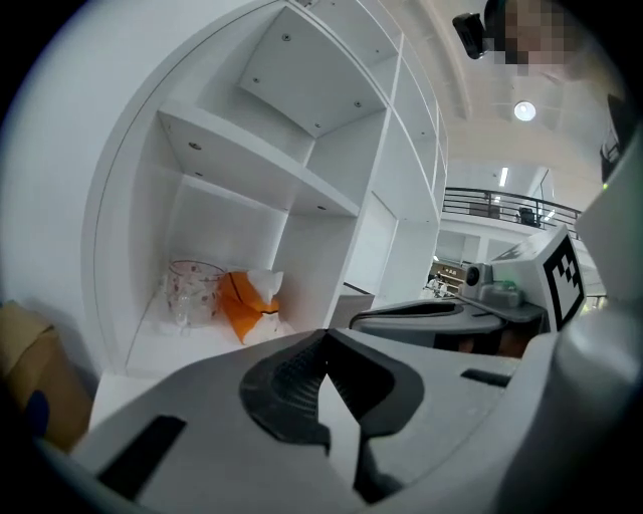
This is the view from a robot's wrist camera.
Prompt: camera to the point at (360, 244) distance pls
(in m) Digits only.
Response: 0.66

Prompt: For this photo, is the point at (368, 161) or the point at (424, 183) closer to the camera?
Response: point at (368, 161)

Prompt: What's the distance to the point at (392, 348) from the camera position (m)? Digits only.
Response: 0.07

